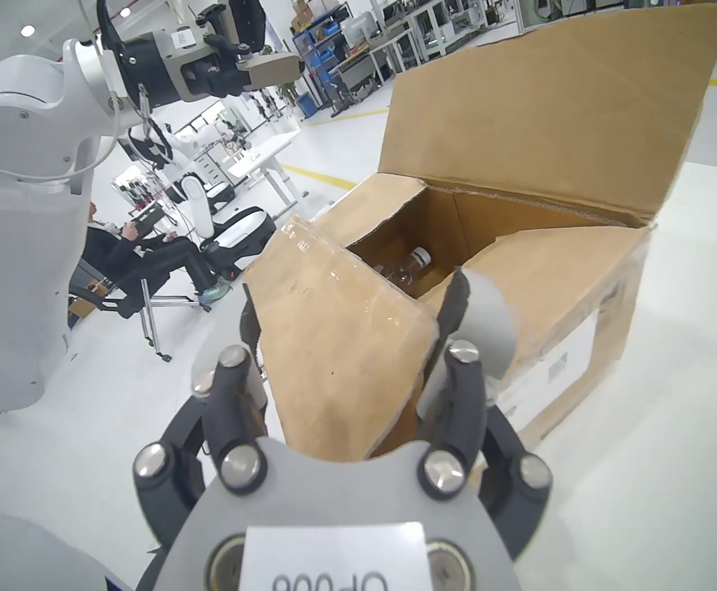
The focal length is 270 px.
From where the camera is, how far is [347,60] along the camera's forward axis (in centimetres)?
423.1

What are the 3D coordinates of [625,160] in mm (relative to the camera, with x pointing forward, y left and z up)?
(134, -154, 71)

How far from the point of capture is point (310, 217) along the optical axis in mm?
2370

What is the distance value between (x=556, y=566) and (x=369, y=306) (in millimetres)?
232

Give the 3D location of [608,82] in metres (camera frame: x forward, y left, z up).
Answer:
(0.136, -0.150, 0.119)

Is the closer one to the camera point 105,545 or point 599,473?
point 599,473

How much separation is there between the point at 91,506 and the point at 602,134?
8.359 ft

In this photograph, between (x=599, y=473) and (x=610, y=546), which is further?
(x=599, y=473)

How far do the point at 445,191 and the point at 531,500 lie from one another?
0.256 metres

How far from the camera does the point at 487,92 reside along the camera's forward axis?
0.211 m

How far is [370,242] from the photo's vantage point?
40.9cm

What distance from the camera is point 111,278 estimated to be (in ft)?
6.540

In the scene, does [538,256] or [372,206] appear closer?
[538,256]

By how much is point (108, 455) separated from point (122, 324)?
1.932m

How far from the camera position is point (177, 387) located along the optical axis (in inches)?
70.12

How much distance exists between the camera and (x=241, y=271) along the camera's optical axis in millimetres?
2288

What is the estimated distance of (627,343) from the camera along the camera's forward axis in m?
0.231

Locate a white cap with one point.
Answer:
(423, 255)
